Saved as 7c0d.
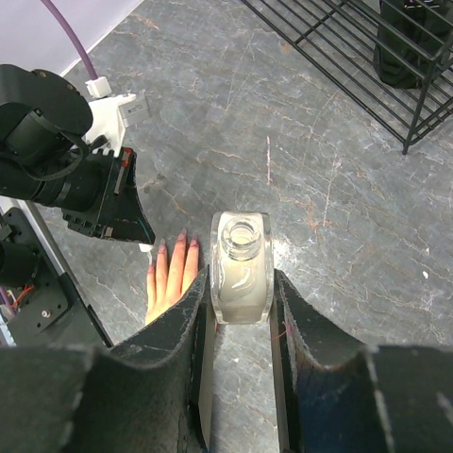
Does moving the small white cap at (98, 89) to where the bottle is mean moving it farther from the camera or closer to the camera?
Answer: Closer.
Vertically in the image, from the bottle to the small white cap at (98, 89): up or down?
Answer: Up.
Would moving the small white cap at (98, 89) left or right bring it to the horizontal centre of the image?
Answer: Right.
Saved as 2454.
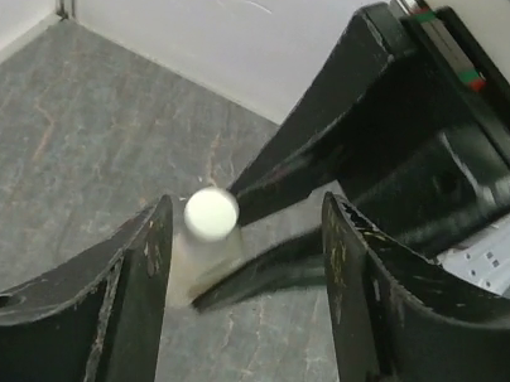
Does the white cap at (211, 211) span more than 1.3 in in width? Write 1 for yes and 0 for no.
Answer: 0
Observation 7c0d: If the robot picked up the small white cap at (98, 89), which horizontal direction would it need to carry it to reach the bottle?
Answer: Right.
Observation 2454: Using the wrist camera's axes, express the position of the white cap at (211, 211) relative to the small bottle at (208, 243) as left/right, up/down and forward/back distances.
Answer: Right 0.1 in / up 0.4 in / back 0.2 in.
